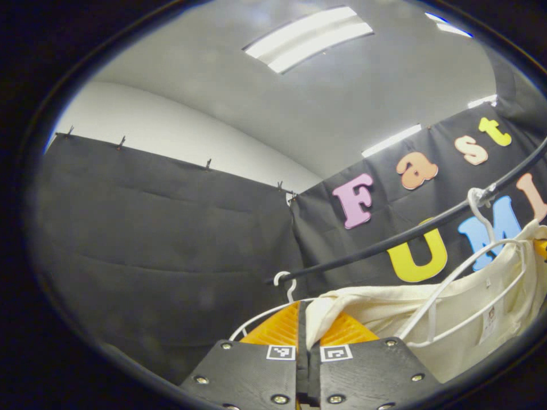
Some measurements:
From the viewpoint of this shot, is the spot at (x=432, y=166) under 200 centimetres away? Yes
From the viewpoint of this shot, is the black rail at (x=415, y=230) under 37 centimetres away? Yes
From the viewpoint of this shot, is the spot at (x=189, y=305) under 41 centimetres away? No
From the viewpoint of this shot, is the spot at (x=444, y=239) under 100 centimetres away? Yes
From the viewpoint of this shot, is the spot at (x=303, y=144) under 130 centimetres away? No
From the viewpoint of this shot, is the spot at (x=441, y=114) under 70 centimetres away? No
